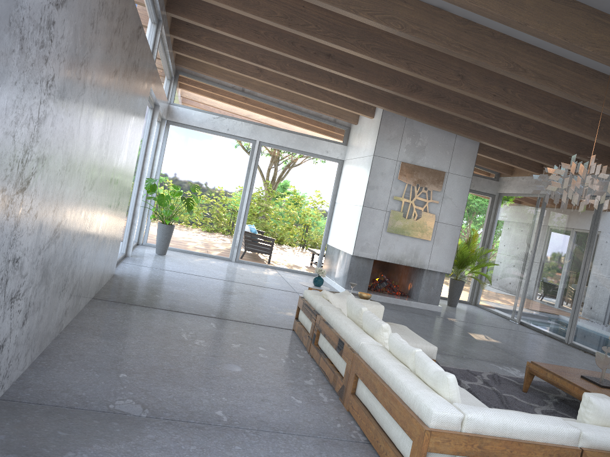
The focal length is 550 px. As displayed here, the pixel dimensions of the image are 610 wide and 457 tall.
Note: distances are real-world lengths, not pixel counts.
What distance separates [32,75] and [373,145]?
819 centimetres

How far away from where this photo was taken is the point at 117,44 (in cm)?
473

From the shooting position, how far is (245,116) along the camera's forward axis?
11958 mm

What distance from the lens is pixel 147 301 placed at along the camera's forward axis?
21.6ft

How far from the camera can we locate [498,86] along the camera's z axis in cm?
754

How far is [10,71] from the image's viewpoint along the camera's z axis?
7.95 feet

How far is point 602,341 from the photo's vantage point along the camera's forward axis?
9277mm

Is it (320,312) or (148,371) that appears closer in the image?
(148,371)

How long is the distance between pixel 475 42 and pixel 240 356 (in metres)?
4.23

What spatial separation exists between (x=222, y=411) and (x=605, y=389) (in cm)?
372

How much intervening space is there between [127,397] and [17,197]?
4.99ft

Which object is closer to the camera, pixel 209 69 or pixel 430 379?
pixel 430 379

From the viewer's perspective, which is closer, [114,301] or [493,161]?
[114,301]

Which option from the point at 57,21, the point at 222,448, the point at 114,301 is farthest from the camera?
the point at 114,301

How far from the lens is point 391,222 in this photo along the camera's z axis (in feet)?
34.3

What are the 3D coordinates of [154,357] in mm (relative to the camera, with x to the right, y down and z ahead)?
(-1237, 1062, 4553)

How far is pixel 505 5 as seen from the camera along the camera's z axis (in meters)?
4.97

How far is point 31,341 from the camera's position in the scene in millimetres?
3765

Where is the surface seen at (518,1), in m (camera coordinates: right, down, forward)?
(1.92, -2.04, 4.99)

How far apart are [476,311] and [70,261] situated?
9.68 metres

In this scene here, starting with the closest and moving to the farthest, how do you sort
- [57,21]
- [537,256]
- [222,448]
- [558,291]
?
1. [57,21]
2. [222,448]
3. [558,291]
4. [537,256]

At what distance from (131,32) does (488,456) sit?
4683mm

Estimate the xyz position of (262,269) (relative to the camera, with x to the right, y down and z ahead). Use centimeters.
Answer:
(-91, 87, 1183)
